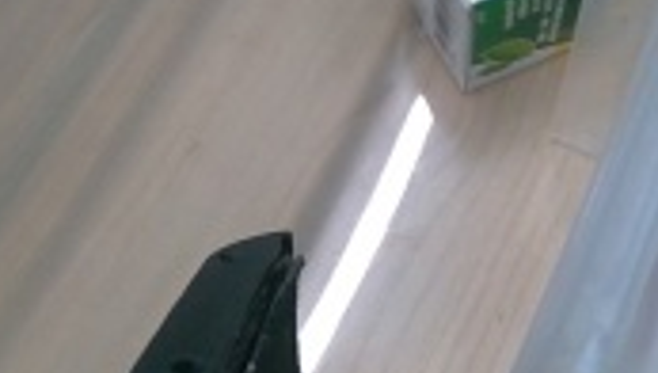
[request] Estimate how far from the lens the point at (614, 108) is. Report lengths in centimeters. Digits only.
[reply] 25.5
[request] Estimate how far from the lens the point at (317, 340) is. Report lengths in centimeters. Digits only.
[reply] 23.8
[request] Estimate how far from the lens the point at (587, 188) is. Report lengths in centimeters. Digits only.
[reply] 24.6
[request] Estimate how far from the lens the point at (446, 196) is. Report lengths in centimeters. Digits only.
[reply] 25.1
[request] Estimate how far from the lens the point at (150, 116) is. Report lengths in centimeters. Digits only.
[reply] 27.5
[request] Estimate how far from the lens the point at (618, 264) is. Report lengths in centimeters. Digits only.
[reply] 13.8
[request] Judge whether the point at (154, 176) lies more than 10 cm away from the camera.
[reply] yes
